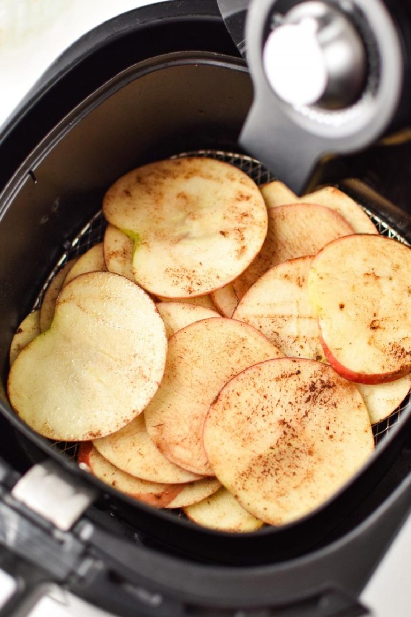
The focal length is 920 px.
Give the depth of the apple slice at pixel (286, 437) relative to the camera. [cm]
39.7
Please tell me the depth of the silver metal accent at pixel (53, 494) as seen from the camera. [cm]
33.4
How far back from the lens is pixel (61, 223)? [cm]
44.9
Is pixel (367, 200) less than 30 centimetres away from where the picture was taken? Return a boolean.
false
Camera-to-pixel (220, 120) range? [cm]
46.2
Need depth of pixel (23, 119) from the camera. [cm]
40.9
